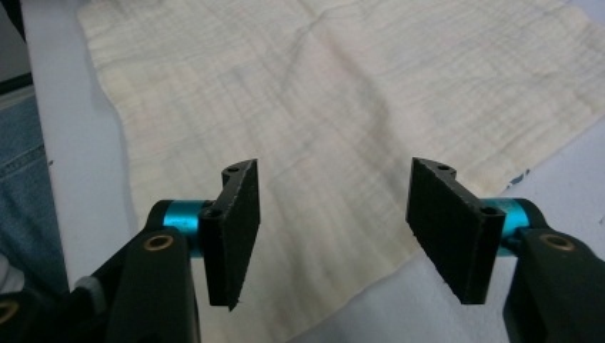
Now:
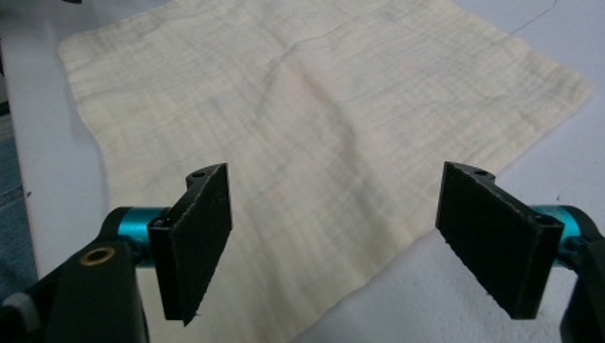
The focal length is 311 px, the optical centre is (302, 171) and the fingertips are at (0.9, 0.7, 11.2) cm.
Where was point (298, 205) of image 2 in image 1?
[325, 184]
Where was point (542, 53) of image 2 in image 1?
[602, 25]
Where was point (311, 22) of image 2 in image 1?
out of view
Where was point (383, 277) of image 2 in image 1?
[414, 265]
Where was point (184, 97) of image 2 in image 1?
[206, 67]
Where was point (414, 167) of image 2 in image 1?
[451, 149]
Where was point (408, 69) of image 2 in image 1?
[448, 41]
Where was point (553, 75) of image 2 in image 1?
out of view
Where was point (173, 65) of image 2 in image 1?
[194, 32]
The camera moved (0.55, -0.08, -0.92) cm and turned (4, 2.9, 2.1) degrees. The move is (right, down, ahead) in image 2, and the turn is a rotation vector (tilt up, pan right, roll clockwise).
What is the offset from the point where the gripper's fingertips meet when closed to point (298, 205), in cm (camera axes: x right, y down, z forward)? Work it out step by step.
Same point in image 1: (325, 184)
Lens distortion: small
With the camera's turn undone = (325, 184) rotated by (-4, -2.9, -2.1) degrees = (310, 205)
Parallax in x = 310 - 298 = 12 px
Pixels from centre = 310 - 302 = 8 px
Depth = (focal length * move right - pixels from centre * move ahead) / parallax = (311 * 0.55 - 8 * (-0.92)) / 12 = (171.05 - (-7.36)) / 12 = 178.41 / 12 = 14.9 cm
Right of the camera = (x - centre x) * depth / focal length = (298 - 302) * 14.9 / 311 = -0.2 cm
Down from the camera = (y - centre y) * depth / focal length = (205 - 171) * 14.9 / 311 = 1.6 cm
Offset = (right, down, depth) - fingertips = (-0.2, 1.6, 14.9) - (0.9, 0.7, 11.2) = (-1.1, 0.9, 3.7) cm
Between the fingers? no
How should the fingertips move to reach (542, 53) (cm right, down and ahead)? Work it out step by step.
Same point in image 1: (602, 25)
Lens distortion: small, but the shift is too small to rely on once the turn is undone
Depth ≈ 21.3 cm
Right of the camera ≈ 16.7 cm
Down from the camera ≈ -8.1 cm
Offset = (right, down, depth) - fingertips = (16.7, -8.1, 21.3) - (0.9, 0.7, 11.2) = (15.8, -8.8, 10.1) cm
Between the fingers? no
